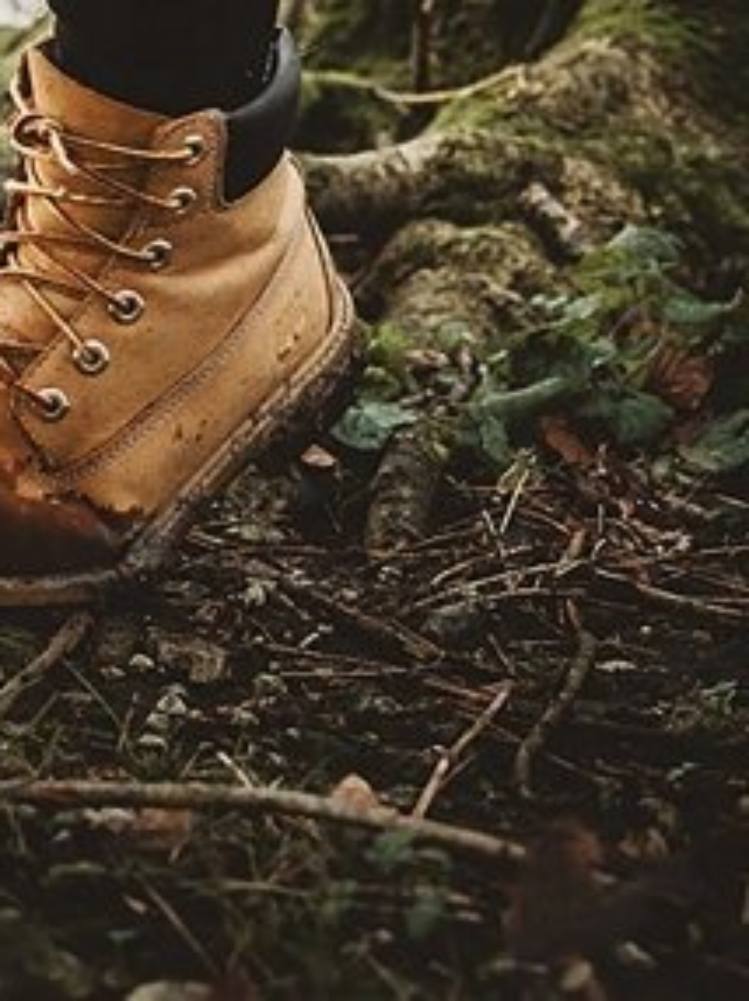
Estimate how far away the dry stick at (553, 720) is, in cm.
56.9
